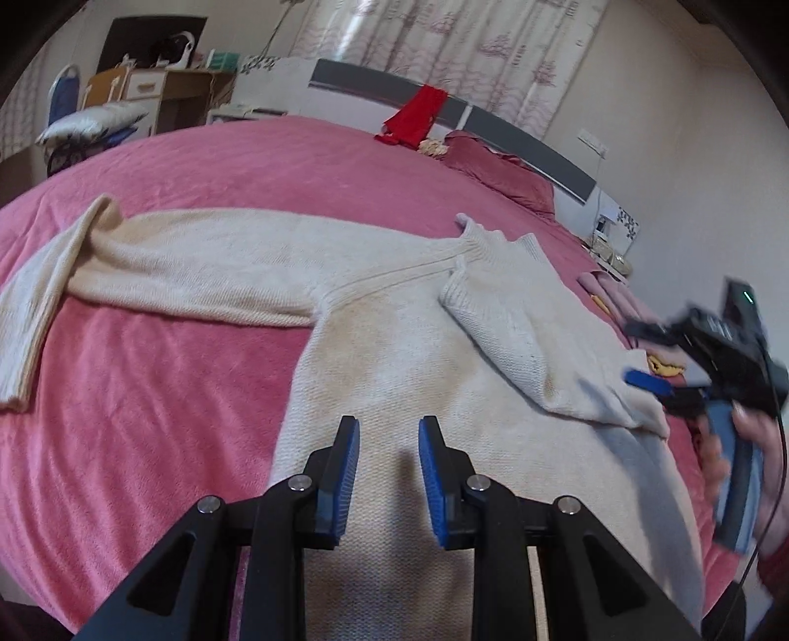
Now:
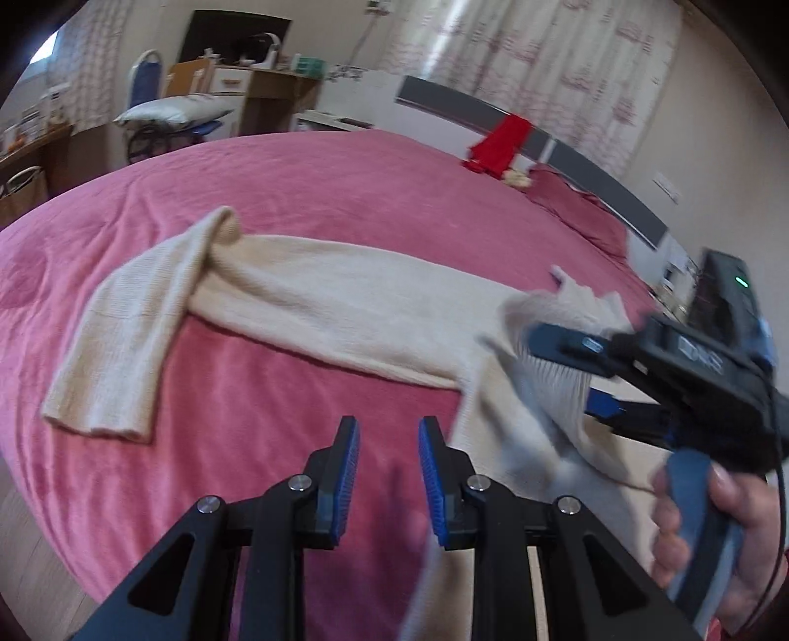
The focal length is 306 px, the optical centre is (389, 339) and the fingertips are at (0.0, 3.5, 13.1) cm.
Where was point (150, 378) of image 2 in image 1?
[29, 353]
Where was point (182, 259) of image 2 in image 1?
[65, 247]
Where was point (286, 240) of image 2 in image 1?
[160, 216]
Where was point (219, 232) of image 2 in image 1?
[98, 220]
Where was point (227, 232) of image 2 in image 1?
[106, 219]
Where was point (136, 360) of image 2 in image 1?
[24, 340]
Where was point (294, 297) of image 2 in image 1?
[156, 262]
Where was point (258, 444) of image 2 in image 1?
[109, 399]
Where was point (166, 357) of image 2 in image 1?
[45, 334]
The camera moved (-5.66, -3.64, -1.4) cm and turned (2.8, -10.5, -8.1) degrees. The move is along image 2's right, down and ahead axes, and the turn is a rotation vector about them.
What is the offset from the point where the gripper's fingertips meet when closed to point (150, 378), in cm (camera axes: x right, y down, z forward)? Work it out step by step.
Match in image 1: (29, 353)
Lens distortion: too large to triangulate
Depth by eye: about 13.1 cm
Right of the camera: about -13.4 cm
Down from the camera: about 2.2 cm
Offset = (right, down, depth) - fingertips = (-13.4, 2.2, 13.1) - (0.0, 3.5, 13.1) = (-13.4, -1.3, 0.0) cm
Would the fingertips close on that exact spot? no
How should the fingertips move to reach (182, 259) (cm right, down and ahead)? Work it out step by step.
Match in image 1: (65, 247)
Lens distortion: too large to triangulate
Depth by eye: about 18.2 cm
Right of the camera: about -15.3 cm
Down from the camera: about -5.9 cm
Offset = (right, down, depth) - fingertips = (-15.3, -5.9, 18.2) - (0.0, 3.5, 13.1) = (-15.3, -9.4, 5.1) cm
Would the fingertips close on that exact spot? no
